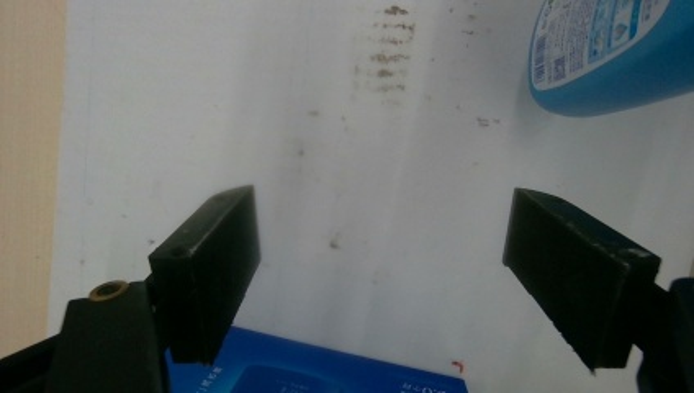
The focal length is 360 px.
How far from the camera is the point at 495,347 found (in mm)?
270

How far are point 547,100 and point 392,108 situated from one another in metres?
0.10

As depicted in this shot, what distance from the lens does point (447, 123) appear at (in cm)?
26.0

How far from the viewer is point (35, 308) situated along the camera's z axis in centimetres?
31.4

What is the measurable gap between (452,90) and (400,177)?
2.88 inches

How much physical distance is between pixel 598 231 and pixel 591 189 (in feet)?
0.72

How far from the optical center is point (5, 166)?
0.30m

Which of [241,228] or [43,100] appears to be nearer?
[241,228]

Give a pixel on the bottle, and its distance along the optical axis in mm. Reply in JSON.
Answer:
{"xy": [604, 49], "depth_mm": 143}

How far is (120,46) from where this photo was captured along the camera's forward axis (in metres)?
0.28

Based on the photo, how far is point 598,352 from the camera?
6.8cm

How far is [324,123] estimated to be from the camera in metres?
0.27

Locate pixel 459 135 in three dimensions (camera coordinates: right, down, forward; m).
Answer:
(0.082, -0.045, 0.260)

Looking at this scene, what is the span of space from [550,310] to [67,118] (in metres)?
0.36

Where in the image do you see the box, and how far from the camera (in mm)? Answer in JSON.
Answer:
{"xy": [328, 372], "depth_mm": 256}

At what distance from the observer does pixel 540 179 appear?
256mm

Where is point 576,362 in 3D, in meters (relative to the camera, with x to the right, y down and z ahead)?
(0.172, 0.124, 0.264)

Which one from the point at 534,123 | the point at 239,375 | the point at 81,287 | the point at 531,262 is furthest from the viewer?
the point at 81,287
